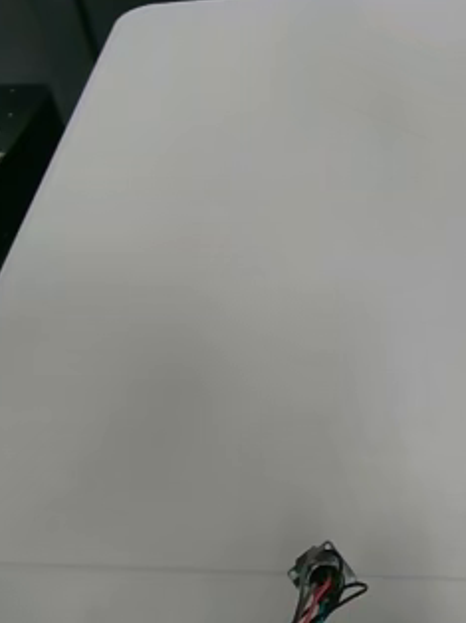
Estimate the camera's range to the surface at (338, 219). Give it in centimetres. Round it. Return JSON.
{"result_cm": 77}
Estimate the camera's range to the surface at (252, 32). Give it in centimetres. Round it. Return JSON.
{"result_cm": 107}
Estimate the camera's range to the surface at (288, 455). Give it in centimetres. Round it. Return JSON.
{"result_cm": 58}
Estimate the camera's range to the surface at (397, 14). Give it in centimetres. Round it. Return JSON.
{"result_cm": 105}
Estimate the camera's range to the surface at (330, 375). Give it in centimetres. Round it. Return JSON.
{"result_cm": 63}
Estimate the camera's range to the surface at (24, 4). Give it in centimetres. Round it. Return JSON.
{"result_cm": 300}
